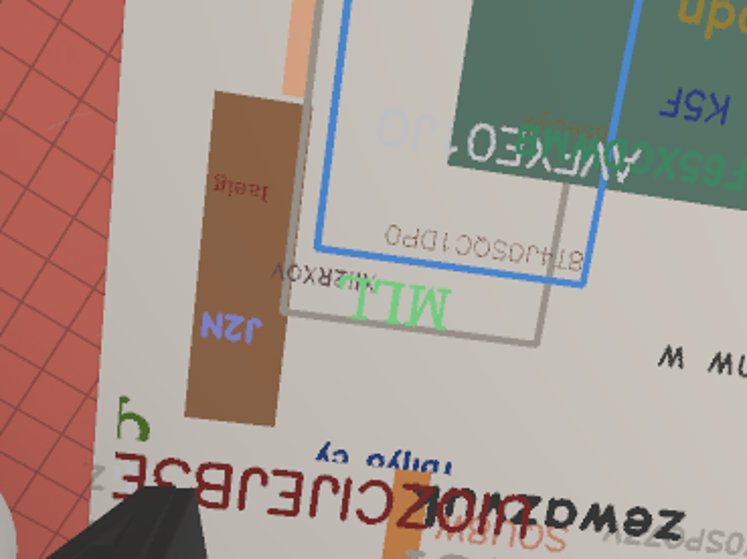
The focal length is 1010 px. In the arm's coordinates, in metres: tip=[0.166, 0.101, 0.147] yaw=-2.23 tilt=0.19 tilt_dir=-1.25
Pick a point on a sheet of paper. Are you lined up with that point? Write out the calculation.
Sheet of paper: at (606, 314)
Where the gripper would land: (471, 279)
Offset right in the image ~ 0.027 m
Offset up in the image ~ -0.008 m
Image right, in the arm's axes = (cos(yaw), sin(yaw)) = (cos(-2.23), sin(-2.23)) = (-0.612, -0.790)
Image up, in the arm's axes = (-sin(yaw), cos(yaw)) = (0.790, -0.612)
Move = offset right * image right + offset up * image up = 0.027 * (-0.612, -0.790) + (-0.008) * (0.790, -0.612) = (-0.023, -0.016) m
Target = tip + move = (0.166, 0.101) + (-0.023, -0.016) = (0.143, 0.085) m
Distance to move = sqrt((-0.023)**2 + (-0.016)**2) = 0.028 m
Lined up (within 0.02 m)? 0.028 >= 0.02, so no
